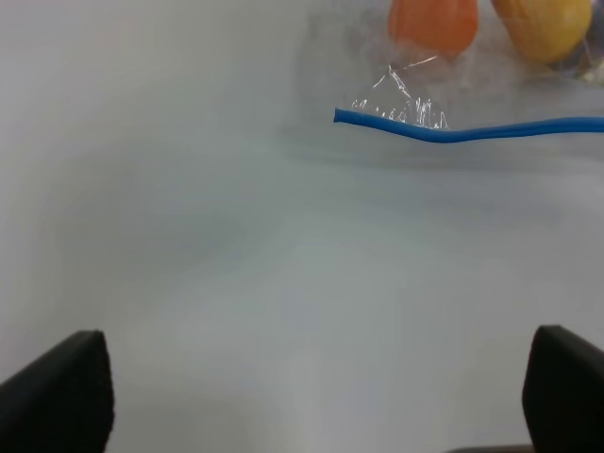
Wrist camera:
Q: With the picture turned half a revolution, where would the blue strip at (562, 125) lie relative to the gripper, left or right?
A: left
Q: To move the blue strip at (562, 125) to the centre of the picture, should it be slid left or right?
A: left
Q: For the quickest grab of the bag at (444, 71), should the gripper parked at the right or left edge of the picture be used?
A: right
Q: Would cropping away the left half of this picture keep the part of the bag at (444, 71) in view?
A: yes
